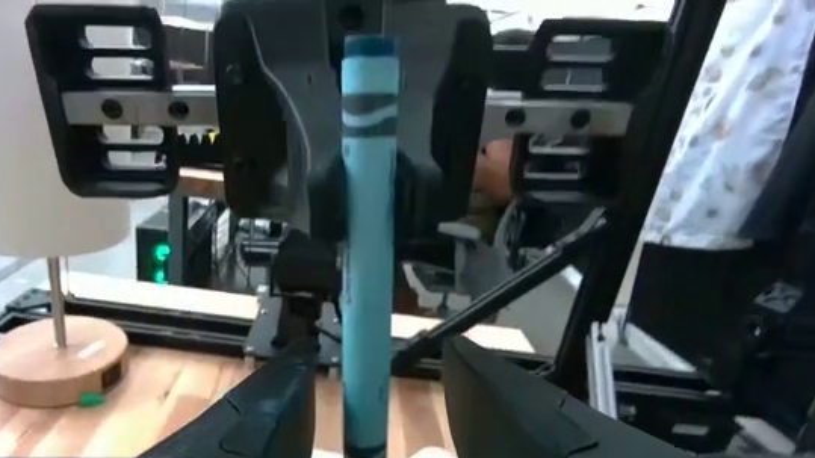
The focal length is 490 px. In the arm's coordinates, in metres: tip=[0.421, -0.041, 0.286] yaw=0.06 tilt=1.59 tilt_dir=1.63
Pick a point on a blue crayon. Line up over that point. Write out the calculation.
Blue crayon: at (366, 272)
Going straight down, the gripper lands at: (383, 361)
Offset right in the image ≈ -0.009 m
Offset up in the image ≈ -0.010 m, after correcting for the viewing angle (in raw pixels, the point is above the landing spot)
Image right, in the arm's axes = (cos(yaw), sin(yaw)) = (cos(0.06), sin(0.06)) = (0.998, 0.060)
Image up, in the arm's axes = (-sin(yaw), cos(yaw)) = (-0.060, 0.998)
Move = offset right * image right + offset up * image up = -0.009 * (0.998, 0.060) + (-0.010) * (-0.060, 0.998) = (-0.008, -0.011) m
Target = tip + move = (0.421, -0.041) + (-0.008, -0.011) = (0.413, -0.052) m
Length of the move = sqrt((-0.008)^2 + (-0.011)^2) = 0.014 m
Already lined up (within 0.02 m)? 0.014 < 0.02, so yes
